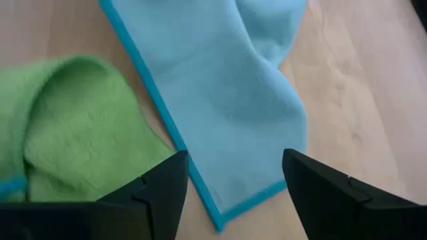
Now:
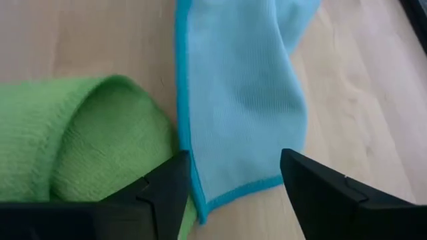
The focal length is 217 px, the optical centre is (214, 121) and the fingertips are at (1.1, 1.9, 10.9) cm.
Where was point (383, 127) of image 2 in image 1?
[373, 113]
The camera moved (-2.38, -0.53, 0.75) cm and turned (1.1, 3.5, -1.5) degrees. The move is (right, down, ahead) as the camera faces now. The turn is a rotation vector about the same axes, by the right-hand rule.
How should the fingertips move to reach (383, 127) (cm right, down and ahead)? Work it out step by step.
Same point in image 1: (373, 113)
Lens distortion: small
Corrected for the turn = (373, 113) rotated by (-1.1, -3.5, 1.5) degrees = (354, 121)
Parallax in x = 354 - 383 = -29 px
Pixels from centre = 354 - 214 = 140 px
Depth = (focal length * move right - pixels from centre * move ahead) / parallax = (217 * (-2.38) - 140 * 0.75) / (-29) = (-516.46 - 105) / (-29) = -621.46 / (-29) = 21.4 cm
Right of the camera: about 16.9 cm
Down from the camera: about 0.6 cm
From the fingertips = (right, down, depth) - fingertips = (16.9, 0.6, 21.4) - (1.1, 1.9, 10.9) = (15.8, -1.3, 10.5) cm
Between the fingers? no
